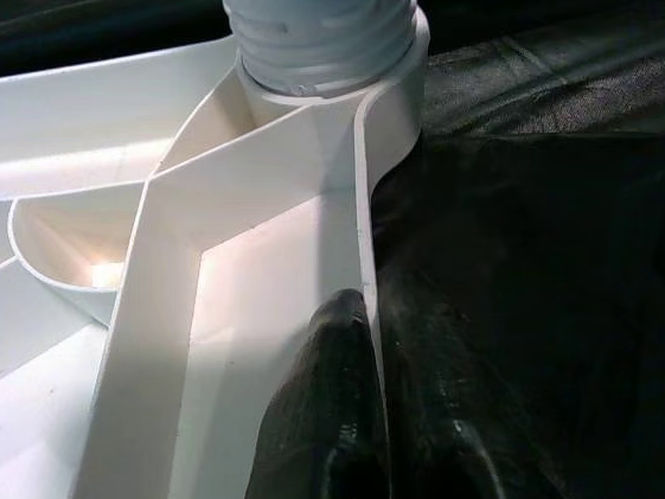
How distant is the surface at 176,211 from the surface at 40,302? roughly 4.9 centimeters
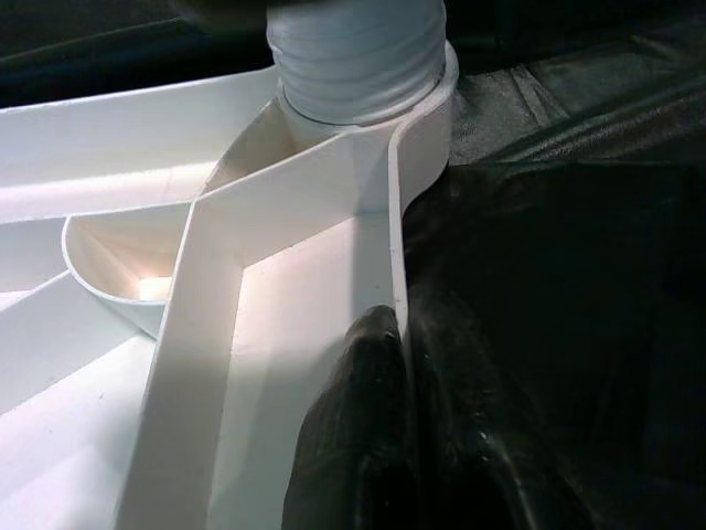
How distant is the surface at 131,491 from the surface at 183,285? roughly 4.6 centimeters
